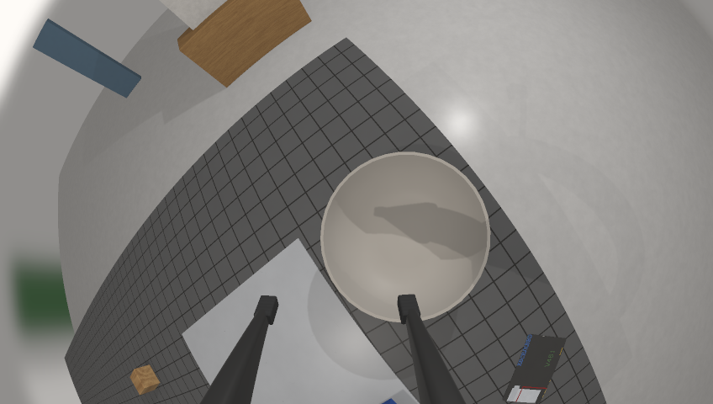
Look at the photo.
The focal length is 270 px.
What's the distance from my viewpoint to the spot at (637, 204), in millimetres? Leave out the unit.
851
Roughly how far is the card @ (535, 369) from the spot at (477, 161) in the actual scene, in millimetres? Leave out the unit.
1056
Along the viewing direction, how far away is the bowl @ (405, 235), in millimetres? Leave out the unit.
274
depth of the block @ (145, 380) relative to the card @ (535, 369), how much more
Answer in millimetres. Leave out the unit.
100
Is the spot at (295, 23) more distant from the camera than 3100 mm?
No
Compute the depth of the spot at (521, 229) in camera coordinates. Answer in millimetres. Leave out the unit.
1031
